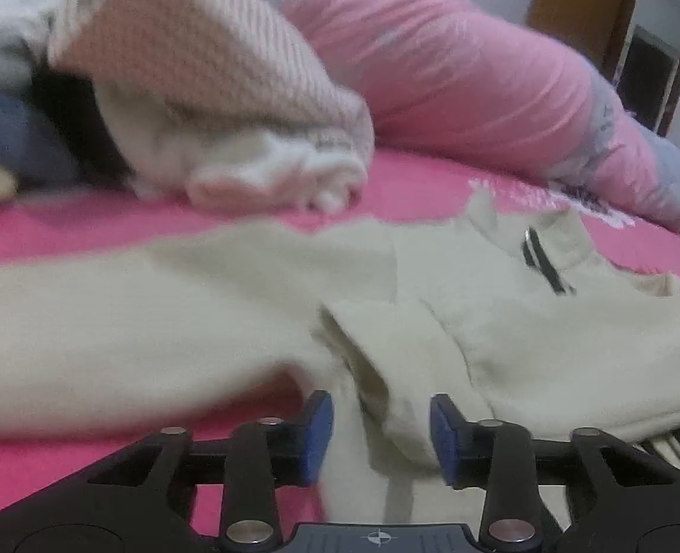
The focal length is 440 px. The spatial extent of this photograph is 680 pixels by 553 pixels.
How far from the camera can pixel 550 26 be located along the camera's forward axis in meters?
1.893

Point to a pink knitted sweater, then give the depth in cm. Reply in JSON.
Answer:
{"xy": [202, 57], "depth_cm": 33.9}

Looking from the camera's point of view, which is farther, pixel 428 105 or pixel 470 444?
pixel 428 105

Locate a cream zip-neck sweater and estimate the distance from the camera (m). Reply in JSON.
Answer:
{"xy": [528, 336], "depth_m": 0.278}

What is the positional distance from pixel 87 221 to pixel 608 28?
285.8 centimetres

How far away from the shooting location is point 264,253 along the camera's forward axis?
0.951ft

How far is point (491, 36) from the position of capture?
59.7cm

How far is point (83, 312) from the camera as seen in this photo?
0.226 m

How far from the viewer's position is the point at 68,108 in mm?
380

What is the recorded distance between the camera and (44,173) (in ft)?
1.218

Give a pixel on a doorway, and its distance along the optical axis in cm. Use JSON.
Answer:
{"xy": [652, 28], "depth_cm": 193.9}

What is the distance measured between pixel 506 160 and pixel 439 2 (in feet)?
0.972

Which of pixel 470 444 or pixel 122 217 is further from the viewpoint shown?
pixel 122 217

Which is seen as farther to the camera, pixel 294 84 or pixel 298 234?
pixel 294 84

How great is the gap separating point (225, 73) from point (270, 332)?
0.823ft

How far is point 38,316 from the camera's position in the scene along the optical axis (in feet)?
0.682

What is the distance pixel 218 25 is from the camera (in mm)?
323

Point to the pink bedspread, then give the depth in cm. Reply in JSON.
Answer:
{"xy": [25, 223], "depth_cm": 32.4}

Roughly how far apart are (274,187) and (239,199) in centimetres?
3.5

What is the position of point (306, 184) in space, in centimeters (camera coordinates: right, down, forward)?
(-3.4, -9.3, 44.7)

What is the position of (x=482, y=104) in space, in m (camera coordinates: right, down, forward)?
(0.216, -0.272, 0.637)
